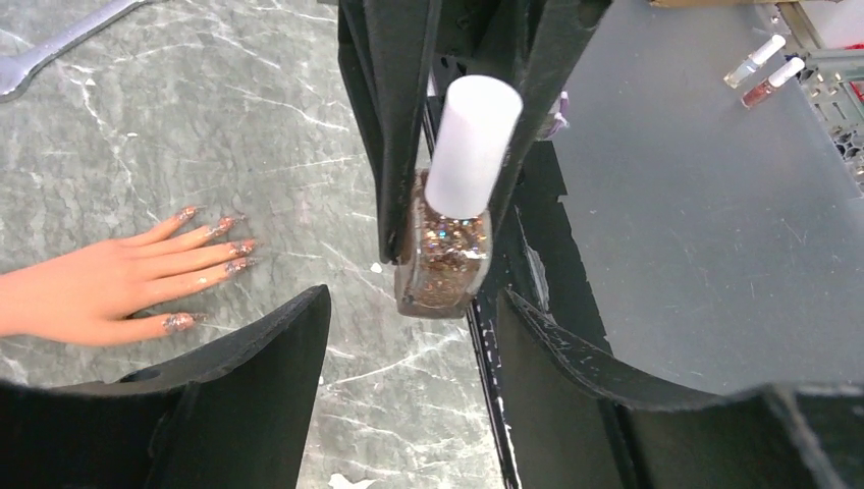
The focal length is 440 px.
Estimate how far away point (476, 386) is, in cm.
37.8
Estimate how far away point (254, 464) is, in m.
0.087
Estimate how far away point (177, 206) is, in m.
0.394
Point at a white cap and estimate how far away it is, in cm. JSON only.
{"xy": [481, 102], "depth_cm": 8.9}
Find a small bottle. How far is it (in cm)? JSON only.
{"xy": [757, 58], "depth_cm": 51.8}
